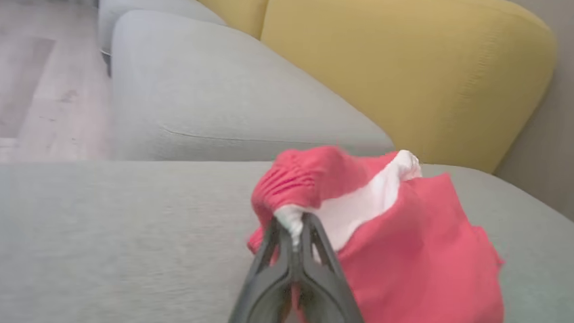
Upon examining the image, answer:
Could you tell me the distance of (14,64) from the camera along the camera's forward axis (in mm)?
1449

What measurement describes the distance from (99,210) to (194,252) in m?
0.088

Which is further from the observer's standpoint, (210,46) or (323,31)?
(323,31)

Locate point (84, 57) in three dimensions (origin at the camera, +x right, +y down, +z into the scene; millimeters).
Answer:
(-1029, -526, 1745)

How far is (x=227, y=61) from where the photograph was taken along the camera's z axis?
0.855 meters

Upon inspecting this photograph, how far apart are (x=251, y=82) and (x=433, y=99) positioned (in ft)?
1.350

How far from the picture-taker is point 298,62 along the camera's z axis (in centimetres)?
127.6

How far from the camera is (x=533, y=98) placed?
787mm

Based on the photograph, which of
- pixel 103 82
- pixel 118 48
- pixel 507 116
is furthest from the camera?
pixel 103 82

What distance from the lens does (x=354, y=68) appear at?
99.3 cm

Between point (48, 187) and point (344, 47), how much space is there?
3.046ft

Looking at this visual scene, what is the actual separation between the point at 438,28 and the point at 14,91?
4.659 ft

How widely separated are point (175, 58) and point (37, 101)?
756mm

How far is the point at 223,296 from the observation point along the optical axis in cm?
21.2

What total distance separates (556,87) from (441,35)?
0.342m

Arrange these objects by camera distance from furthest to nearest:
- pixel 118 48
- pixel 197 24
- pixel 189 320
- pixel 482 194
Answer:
pixel 197 24, pixel 118 48, pixel 482 194, pixel 189 320

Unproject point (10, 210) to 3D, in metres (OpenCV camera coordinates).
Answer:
(-0.204, 0.036, 0.239)

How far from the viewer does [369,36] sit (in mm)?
950

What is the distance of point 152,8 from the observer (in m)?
1.481

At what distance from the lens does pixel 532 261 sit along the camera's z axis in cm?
36.1

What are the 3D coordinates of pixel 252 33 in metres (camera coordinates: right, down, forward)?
(-0.164, -0.604, 1.644)

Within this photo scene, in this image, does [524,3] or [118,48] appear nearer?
[524,3]

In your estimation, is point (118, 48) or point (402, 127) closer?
point (402, 127)
